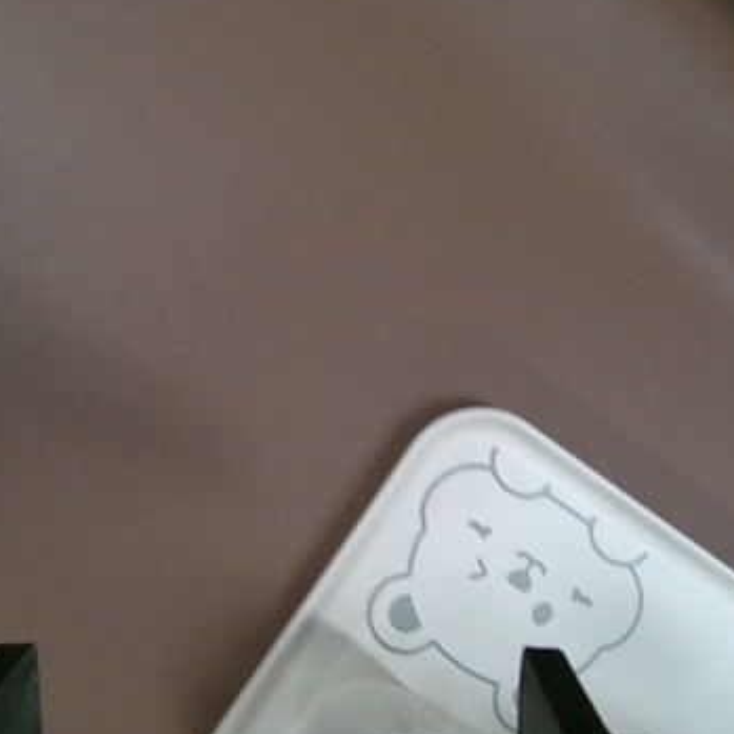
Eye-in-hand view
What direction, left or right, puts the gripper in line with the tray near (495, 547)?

right

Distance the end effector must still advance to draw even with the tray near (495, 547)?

15.8 cm

